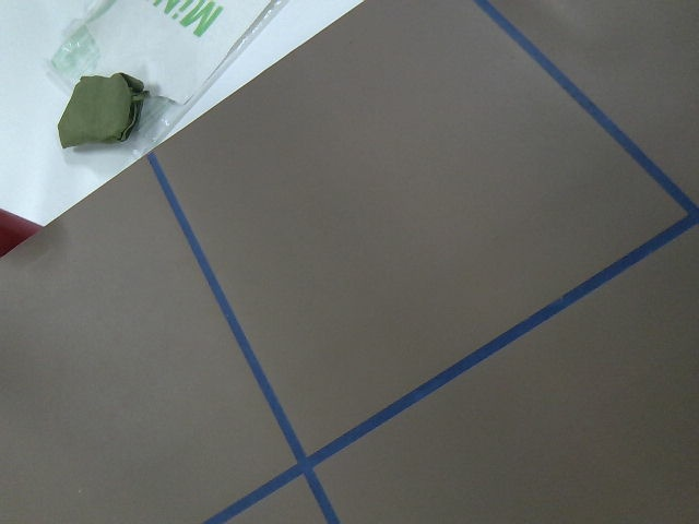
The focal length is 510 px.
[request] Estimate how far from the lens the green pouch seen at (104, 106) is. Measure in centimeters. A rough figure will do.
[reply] 73cm.
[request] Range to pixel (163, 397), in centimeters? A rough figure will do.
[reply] 51cm.
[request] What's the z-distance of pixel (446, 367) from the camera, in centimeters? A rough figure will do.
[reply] 44cm.
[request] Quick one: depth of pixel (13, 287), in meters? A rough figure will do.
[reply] 0.60m.
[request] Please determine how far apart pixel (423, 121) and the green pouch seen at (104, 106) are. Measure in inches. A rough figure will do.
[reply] 19in.
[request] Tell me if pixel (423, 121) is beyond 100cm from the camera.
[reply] Nope.
